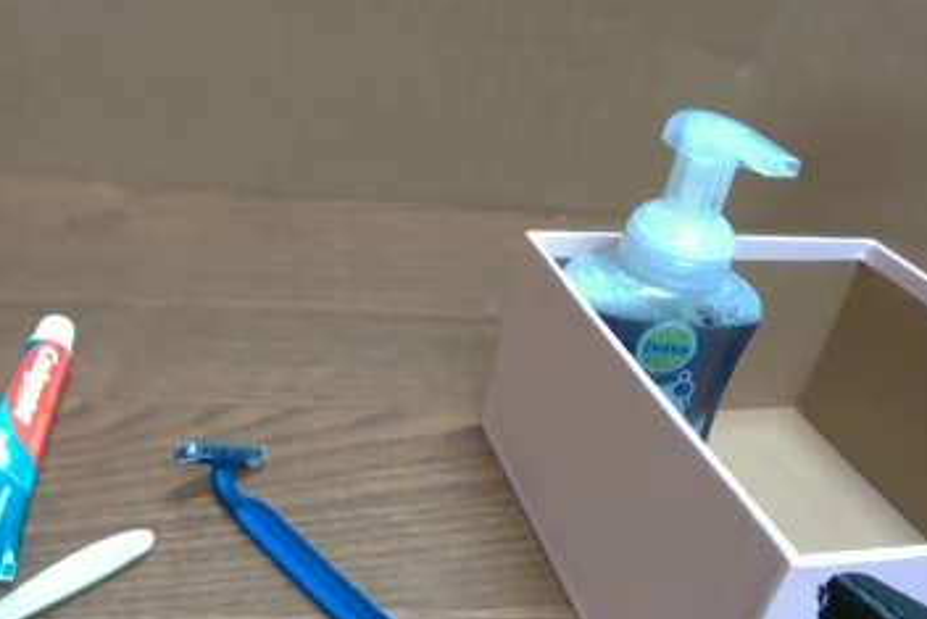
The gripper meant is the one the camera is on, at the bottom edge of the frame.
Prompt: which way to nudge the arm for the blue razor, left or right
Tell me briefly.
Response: Left, no doubt.

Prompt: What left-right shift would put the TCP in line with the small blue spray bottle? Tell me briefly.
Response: Roughly 0.100 m right for the small blue spray bottle.

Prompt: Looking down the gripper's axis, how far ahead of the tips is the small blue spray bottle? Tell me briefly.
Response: It's 0.224 m.

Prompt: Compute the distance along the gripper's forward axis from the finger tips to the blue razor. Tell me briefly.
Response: That'd be 0.217 m.

